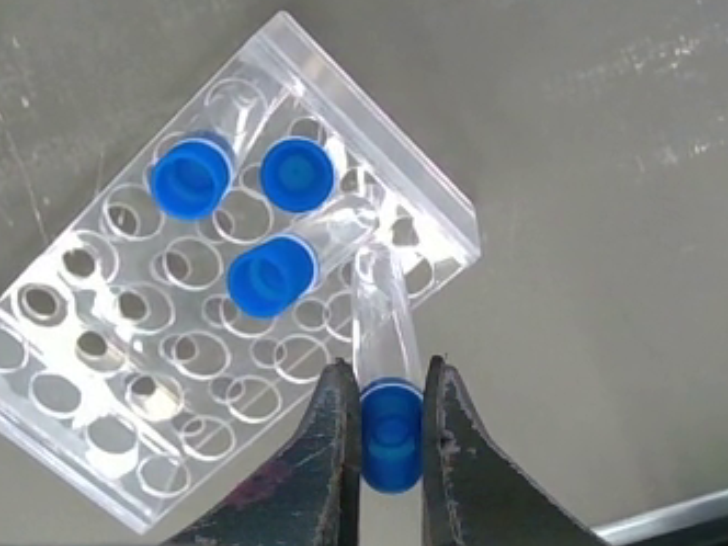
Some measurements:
the spot at (x=474, y=512) ↔ the spot at (x=191, y=152) distance (millimeters):
90
the spot at (x=577, y=226) ↔ the spot at (x=292, y=259) distance (millimeters):
114
the spot at (x=520, y=446) ↔ the spot at (x=402, y=145) distance (millimeters):
115
the spot at (x=474, y=512) depth from viewpoint (millimeters):
85
the spot at (x=150, y=345) distance to camera (millimeters):
235
camera depth of the spot at (x=520, y=446) (millimeters):
277
deeper of the spot at (x=292, y=259) and the spot at (x=577, y=226):
spot at (x=577, y=226)
the spot at (x=402, y=145) camera depth (millimeters):
215
